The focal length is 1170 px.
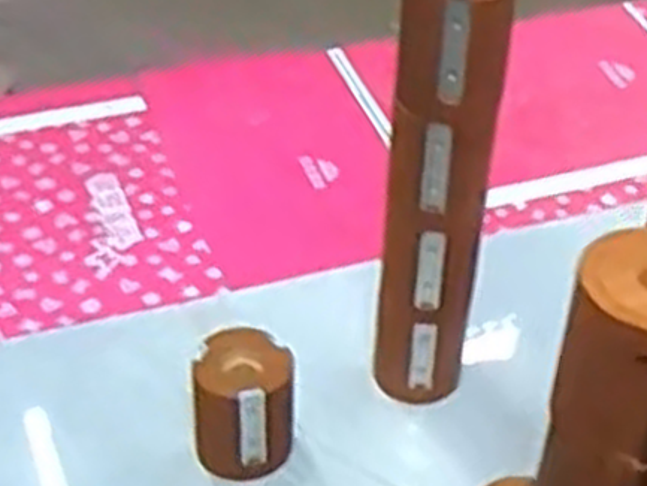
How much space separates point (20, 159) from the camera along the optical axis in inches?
50.35

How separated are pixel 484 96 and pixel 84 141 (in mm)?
603

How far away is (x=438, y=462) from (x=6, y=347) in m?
0.39

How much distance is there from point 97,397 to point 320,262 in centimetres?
25.9

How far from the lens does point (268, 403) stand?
3.052 feet

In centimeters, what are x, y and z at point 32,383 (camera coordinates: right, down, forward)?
(-24.3, 12.0, 102.3)

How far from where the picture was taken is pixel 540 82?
141.3cm

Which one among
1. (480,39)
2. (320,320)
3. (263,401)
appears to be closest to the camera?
(480,39)

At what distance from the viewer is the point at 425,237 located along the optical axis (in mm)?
903

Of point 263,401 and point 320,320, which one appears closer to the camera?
point 263,401

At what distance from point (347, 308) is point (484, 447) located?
0.638 ft

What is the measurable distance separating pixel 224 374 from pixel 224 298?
0.21 meters

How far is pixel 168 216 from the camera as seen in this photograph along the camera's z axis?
1224 mm

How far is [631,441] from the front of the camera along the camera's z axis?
0.59 metres

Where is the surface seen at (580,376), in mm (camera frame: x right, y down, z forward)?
(135, 70, 603)

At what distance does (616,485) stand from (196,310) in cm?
56.8

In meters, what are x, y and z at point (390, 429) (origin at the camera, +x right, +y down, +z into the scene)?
(0.060, 0.166, 1.031)

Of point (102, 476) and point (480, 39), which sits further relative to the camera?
point (102, 476)

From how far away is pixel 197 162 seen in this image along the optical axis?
4.268 ft

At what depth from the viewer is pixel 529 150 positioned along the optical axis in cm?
132.4

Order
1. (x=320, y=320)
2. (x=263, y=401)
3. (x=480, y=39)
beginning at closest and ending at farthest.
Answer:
(x=480, y=39), (x=263, y=401), (x=320, y=320)

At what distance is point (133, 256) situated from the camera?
117.9 cm
